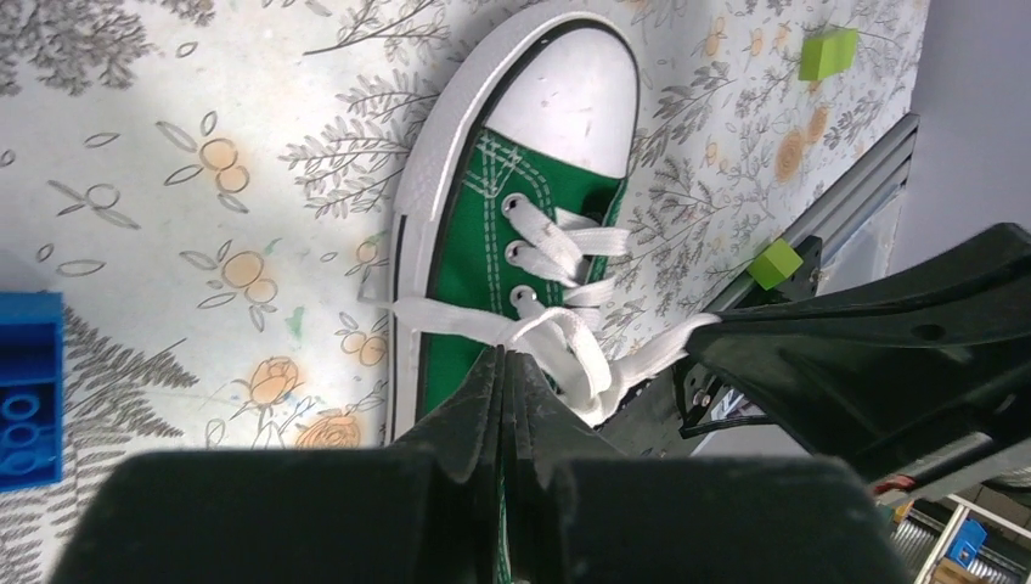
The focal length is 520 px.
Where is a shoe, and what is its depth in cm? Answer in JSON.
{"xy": [513, 179], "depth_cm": 18.2}
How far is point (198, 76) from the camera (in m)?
0.15
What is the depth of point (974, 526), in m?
3.11
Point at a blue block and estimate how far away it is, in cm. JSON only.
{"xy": [31, 310], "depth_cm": 12.7}
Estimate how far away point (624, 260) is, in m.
0.30
